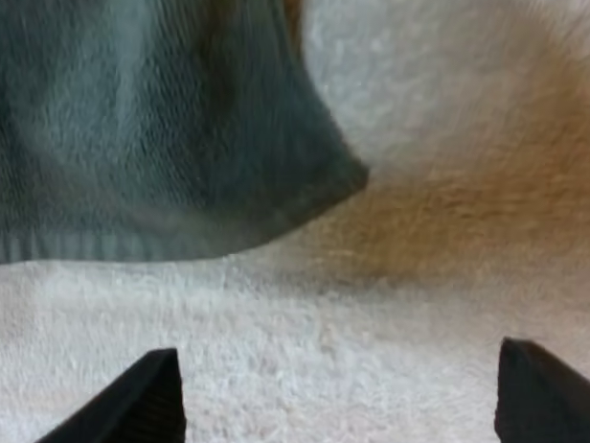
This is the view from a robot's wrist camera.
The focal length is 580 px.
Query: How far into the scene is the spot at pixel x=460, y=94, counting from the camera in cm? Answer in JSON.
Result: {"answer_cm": 22.4}
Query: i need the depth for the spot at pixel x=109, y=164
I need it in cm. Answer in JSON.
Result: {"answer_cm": 23.5}
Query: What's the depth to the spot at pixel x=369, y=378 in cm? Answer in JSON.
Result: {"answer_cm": 23.5}
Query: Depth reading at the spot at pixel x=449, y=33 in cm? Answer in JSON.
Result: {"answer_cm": 22.4}
